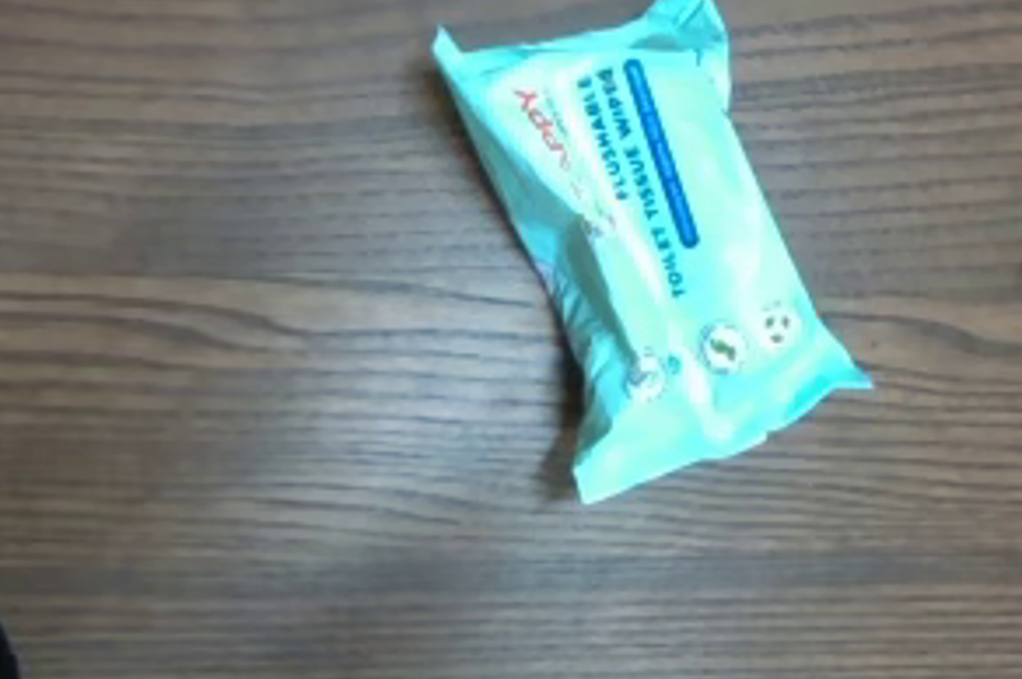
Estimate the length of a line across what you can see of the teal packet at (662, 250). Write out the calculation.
Actual size ≈ 11.3 cm
Edge pixels: (592, 34), (729, 453)
Size in the image = sqrt((729 - 592)^2 + (453 - 34)^2) = 441 px
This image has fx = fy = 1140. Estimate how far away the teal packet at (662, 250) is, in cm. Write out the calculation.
Distance from the camera = focal length * actual size / size in the image = 1140 * 11.3 / 441 = 29.2 cm
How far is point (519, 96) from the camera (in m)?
0.28
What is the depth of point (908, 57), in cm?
34.7
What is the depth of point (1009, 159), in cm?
35.1
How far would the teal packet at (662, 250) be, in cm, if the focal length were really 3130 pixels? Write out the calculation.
Distance from the camera = focal length * actual size / size in the image = 3130 * 11.3 / 441 = 80.2 cm
